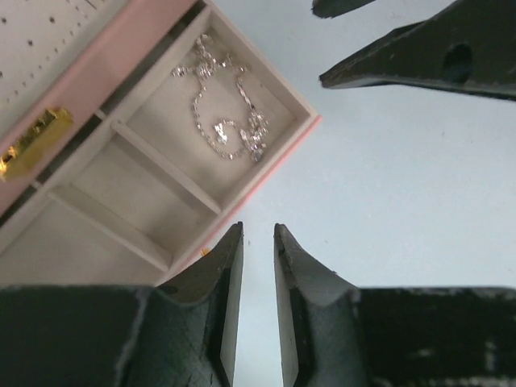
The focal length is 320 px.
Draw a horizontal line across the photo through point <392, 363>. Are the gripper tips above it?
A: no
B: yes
B
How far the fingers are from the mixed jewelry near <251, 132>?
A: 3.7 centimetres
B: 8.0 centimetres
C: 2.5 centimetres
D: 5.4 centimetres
B
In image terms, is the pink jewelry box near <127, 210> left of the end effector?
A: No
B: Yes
B
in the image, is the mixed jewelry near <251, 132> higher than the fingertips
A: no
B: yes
B
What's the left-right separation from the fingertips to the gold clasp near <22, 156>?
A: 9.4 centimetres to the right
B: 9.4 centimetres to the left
B
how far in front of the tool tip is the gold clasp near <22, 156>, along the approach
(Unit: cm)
1.1 centimetres
